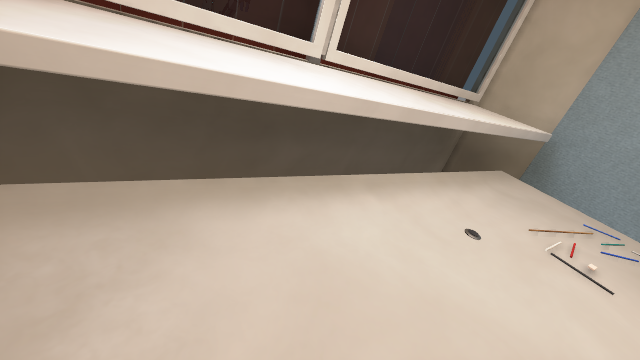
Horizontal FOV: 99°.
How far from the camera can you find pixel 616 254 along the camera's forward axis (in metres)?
1.090

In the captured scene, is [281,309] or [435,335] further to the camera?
[435,335]

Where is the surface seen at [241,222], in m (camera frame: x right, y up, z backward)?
(-0.176, -0.096, -0.619)

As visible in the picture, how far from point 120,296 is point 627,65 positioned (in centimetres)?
270.2

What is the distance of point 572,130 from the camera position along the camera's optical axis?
1.924 meters

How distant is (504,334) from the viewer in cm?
55.2

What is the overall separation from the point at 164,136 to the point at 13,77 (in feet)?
1.610

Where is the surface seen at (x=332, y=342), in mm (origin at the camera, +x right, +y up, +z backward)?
(20, -256, -434)

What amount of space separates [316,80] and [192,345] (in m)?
0.780

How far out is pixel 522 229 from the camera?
1.038m

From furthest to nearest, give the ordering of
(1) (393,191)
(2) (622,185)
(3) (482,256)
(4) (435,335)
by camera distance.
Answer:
(2) (622,185)
(1) (393,191)
(3) (482,256)
(4) (435,335)

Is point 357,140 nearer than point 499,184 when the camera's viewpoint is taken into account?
No

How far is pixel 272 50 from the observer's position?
4.788 feet

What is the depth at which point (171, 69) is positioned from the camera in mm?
563

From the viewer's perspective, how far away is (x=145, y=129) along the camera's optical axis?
4.010ft

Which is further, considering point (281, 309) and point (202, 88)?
point (202, 88)

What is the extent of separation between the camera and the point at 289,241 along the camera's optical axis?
60.9cm

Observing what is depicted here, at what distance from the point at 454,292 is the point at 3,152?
157.1 centimetres

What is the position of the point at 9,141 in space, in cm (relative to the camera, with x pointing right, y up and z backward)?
(-114.3, 14.2, -101.4)

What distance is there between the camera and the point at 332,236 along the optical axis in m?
0.669

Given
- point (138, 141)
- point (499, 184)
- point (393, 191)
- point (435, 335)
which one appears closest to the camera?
point (435, 335)

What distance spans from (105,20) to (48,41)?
378mm

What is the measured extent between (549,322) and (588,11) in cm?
236.1
